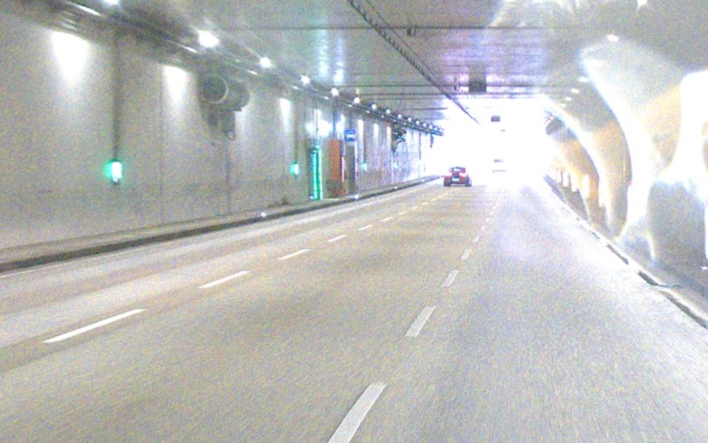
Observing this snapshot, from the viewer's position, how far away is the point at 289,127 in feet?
179

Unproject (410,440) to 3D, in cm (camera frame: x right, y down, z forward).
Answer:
(33, 121, 794)

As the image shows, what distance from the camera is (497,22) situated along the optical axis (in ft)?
113

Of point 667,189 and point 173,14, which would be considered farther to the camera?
point 173,14

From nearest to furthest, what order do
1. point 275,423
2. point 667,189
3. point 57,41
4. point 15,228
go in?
point 275,423
point 15,228
point 57,41
point 667,189

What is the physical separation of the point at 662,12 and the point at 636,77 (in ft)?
37.6

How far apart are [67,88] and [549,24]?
1249 cm

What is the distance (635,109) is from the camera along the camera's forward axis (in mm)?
39525

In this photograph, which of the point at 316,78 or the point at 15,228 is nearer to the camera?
the point at 15,228

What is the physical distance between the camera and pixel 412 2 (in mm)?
30665

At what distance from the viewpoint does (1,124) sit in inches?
980

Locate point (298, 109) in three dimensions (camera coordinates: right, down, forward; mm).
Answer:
(-2224, -4382, 56423)

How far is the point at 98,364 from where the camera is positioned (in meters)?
11.0

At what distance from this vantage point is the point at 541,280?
771 inches

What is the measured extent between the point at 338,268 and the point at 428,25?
14749mm

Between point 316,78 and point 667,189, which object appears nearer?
point 667,189

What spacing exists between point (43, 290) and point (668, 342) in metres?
8.79

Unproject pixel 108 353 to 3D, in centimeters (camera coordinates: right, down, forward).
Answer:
(-201, 104, 1173)

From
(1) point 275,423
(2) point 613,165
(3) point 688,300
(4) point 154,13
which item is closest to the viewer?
(1) point 275,423

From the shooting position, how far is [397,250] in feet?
87.7

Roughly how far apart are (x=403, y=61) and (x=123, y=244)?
21.1m

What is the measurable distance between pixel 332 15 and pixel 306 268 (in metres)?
12.6

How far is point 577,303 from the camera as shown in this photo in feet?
53.2
